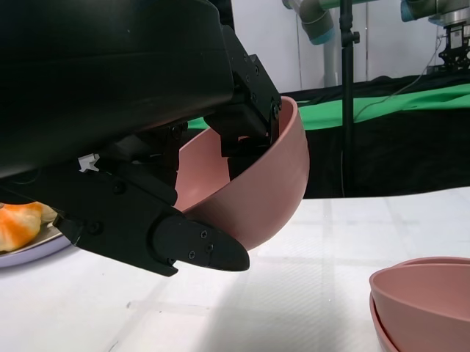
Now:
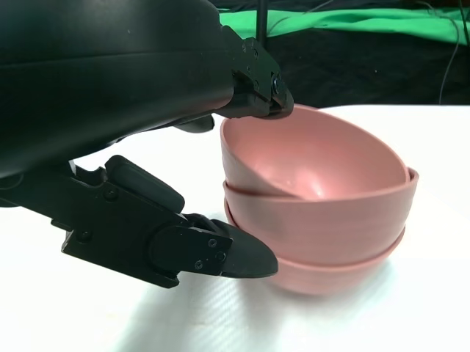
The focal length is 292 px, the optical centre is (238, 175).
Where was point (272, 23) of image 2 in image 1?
[358, 109]
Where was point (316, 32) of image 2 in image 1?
[406, 114]
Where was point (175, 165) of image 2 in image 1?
[282, 256]
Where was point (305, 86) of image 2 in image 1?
[397, 166]
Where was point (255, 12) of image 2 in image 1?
[340, 101]
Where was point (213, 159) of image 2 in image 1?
[320, 250]
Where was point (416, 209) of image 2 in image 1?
out of view
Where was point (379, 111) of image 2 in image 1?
out of view
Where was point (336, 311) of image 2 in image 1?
out of view
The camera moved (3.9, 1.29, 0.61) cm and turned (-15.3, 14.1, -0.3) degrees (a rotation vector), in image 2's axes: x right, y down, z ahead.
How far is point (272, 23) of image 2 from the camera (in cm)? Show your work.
Same point in image 1: (358, 109)
Lens distortion: small
With the camera's turn undone = (358, 109) rotated by (15.3, -14.1, 0.3) degrees = (288, 28)
Parallax in x = 288 - 272 = 16 px
Pixels from centre = 288 - 238 = 50 px
Depth = (focal length × move right - pixels from centre × move ahead) / parallax = (292 × 3.9 - 50 × 0.61) / 16 = (1138.8 - 30.5) / 16 = 1108.3 / 16 = 69.3 cm
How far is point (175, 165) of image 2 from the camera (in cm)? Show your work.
Same point in image 1: (282, 256)
Lens distortion: small
With the camera's turn undone = (282, 256) rotated by (15.3, -14.1, 0.3) degrees = (209, 175)
Parallax in x = 209 - 175 = 34 px
Pixels from centre = 209 - 238 = -29 px
Depth = (focal length × move right - pixels from centre × move ahead) / parallax = (292 × 3.9 - (-29) × 0.61) / 34 = (1138.8 - (-17.69)) / 34 = 1156.49 / 34 = 34.0 cm
